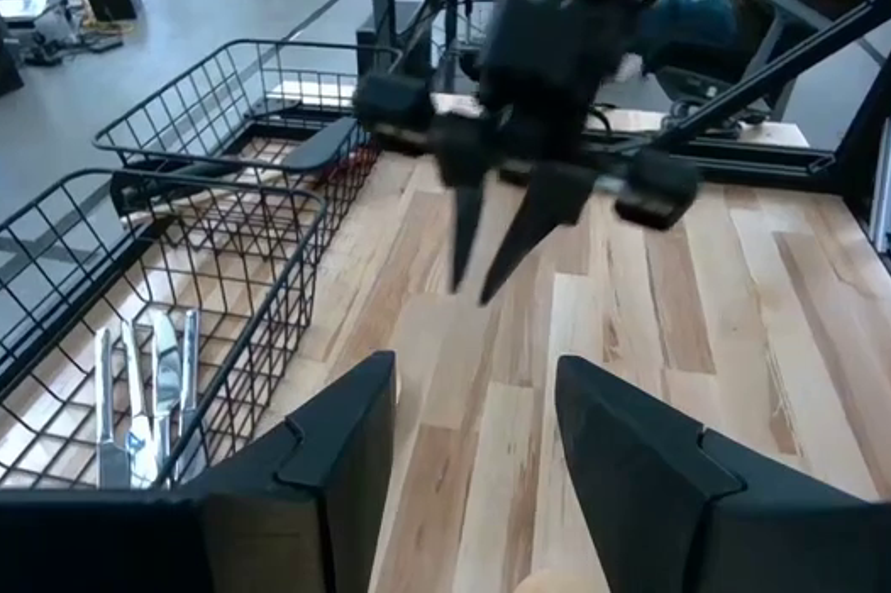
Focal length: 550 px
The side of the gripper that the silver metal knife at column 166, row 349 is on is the left.
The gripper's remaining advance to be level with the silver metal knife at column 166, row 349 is 30.8 centimetres.
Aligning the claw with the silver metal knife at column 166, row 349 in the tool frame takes 22.6 centimetres to the left and 14.2 centimetres down.
